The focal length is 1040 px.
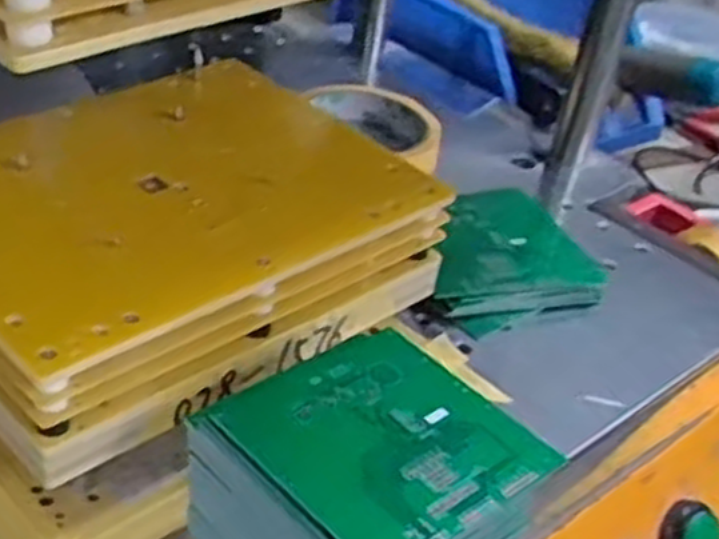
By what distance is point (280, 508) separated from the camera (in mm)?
314

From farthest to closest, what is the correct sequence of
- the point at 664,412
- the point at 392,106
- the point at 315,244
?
the point at 392,106
the point at 664,412
the point at 315,244

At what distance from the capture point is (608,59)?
0.599 metres

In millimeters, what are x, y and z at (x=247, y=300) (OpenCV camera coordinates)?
(-41, 11, 373)

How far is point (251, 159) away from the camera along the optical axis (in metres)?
0.425

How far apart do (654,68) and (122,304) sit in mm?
584

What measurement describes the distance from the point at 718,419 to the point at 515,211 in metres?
0.152

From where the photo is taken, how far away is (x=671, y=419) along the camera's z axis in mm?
471

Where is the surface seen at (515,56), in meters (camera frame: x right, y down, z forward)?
(0.106, -0.145, 0.731)

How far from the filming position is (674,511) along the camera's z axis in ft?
1.505

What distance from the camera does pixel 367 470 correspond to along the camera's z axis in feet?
1.051

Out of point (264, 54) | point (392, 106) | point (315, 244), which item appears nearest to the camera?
point (315, 244)

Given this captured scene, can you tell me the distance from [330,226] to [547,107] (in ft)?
1.061

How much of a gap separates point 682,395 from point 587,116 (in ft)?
0.706

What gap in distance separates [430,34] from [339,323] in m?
0.376

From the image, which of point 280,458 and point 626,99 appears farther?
point 626,99

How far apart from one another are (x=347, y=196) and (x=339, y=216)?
0.014 metres

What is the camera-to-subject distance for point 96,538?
368 mm

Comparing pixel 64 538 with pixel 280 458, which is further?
pixel 64 538

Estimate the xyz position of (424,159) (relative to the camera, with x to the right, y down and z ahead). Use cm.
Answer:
(3.8, -6.5, 62.4)

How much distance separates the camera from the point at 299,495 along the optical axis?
31.0 cm

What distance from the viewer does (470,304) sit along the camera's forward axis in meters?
0.507
